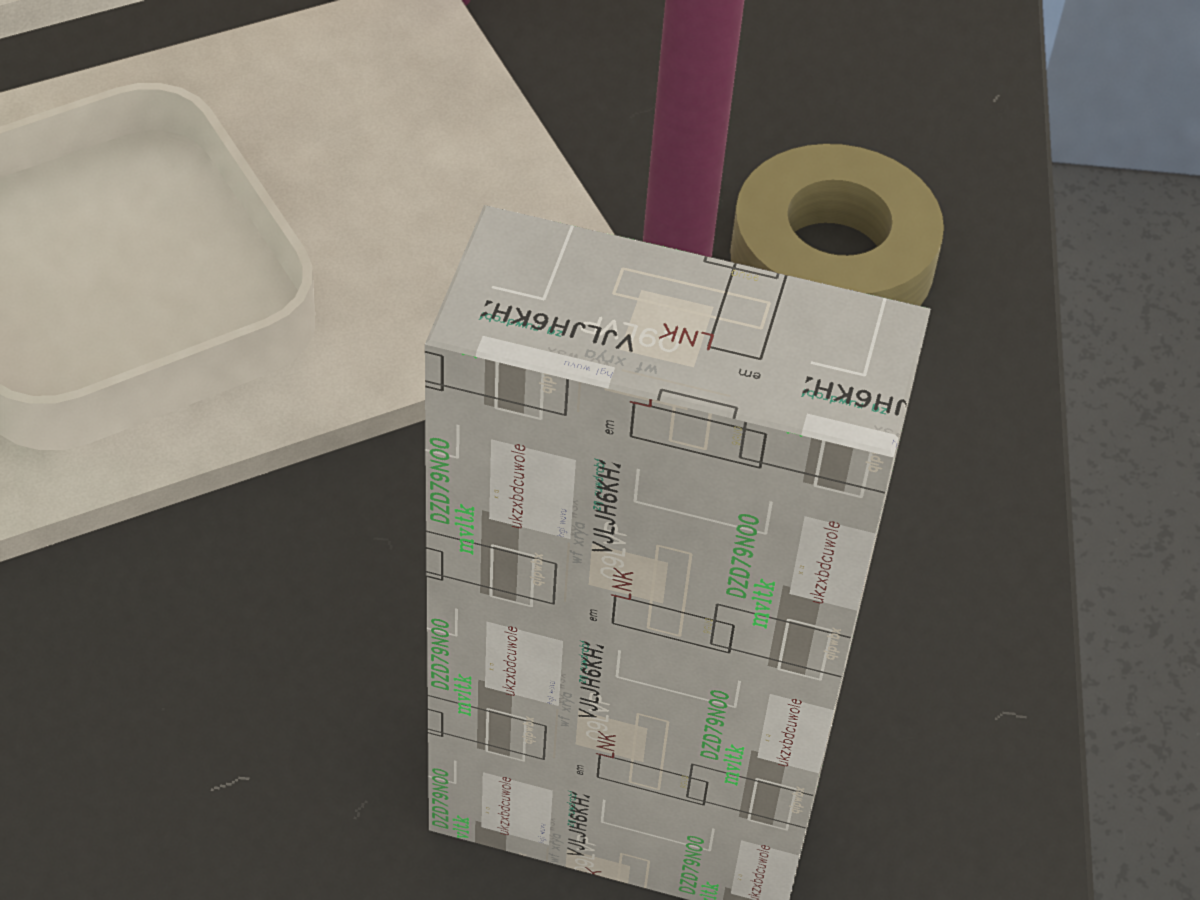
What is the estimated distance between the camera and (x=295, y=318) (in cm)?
68.4

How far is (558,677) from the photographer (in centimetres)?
54.1

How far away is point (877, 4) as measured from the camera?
820mm

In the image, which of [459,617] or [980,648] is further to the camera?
[980,648]

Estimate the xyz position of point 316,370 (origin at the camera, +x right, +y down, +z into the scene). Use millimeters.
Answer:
(-82, -23, 694)

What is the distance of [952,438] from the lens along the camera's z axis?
702 millimetres

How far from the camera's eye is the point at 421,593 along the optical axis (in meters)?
0.66

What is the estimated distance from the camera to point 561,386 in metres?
0.46

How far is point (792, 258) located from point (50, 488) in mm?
227

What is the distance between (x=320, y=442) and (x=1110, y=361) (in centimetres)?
132.8

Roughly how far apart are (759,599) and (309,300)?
23.6 centimetres

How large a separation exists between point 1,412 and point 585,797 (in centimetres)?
20.6

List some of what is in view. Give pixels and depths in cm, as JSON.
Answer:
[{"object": "box", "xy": [647, 549], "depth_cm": 49.6}]

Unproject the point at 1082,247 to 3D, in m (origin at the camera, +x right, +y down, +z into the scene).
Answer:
(0.400, -0.168, 1.993)

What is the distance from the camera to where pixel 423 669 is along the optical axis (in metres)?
0.64

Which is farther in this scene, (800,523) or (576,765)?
(576,765)

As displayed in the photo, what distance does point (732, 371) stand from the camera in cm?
46.3

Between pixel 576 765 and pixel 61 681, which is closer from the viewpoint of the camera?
pixel 576 765
